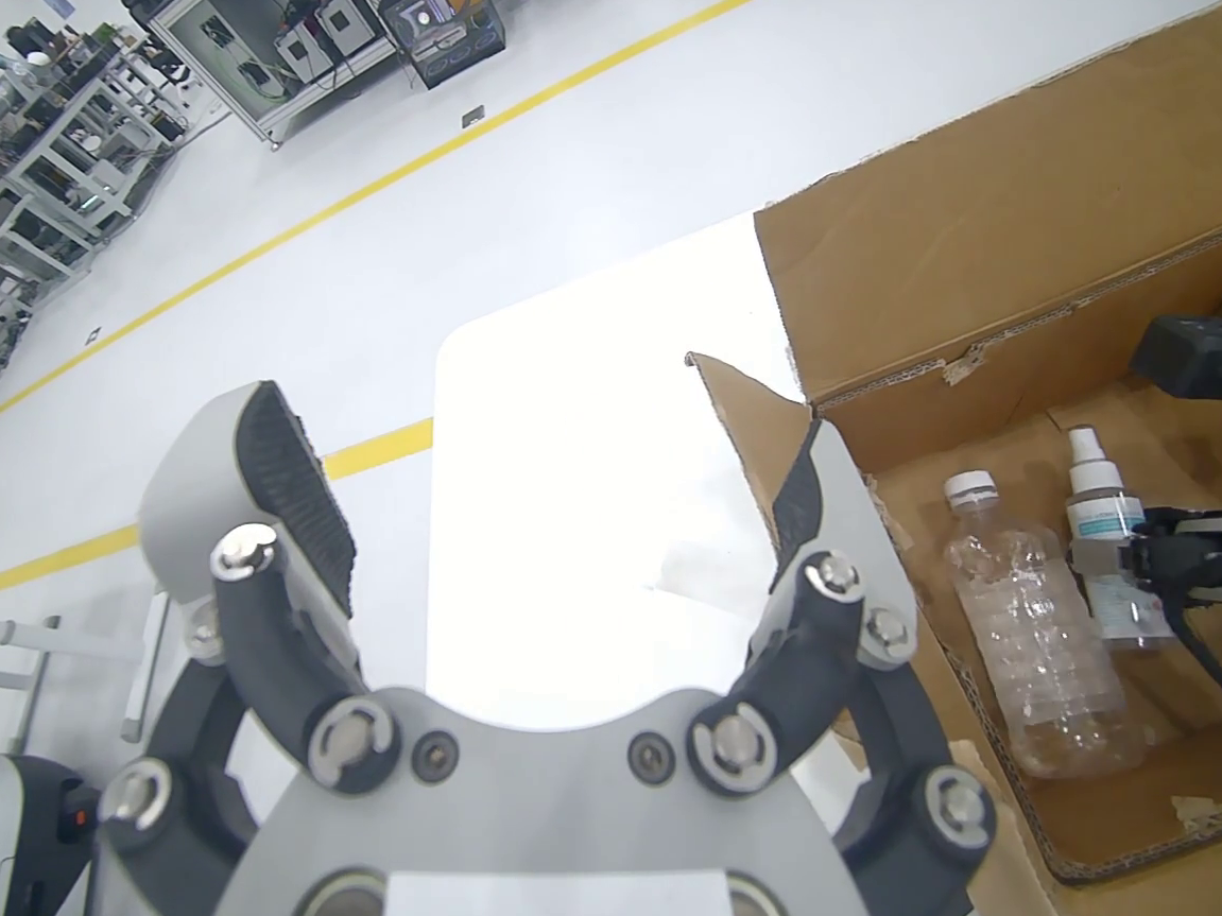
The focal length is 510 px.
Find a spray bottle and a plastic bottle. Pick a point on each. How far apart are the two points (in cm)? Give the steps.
Spray bottle: at (1096, 503), depth: about 29.4 cm
Plastic bottle: at (1032, 643), depth: about 29.2 cm
Difference in the image plane: about 9.7 cm
Depth difference = 29.4 - 29.2 = 0.2 cm
Total distance = sqrt(difference in the image plane^2 + depth difference^2) = sqrt(9.7^2 + 0.2^2) = 9.7 cm
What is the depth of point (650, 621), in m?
0.428
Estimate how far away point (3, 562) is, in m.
2.180
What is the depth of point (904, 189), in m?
0.237
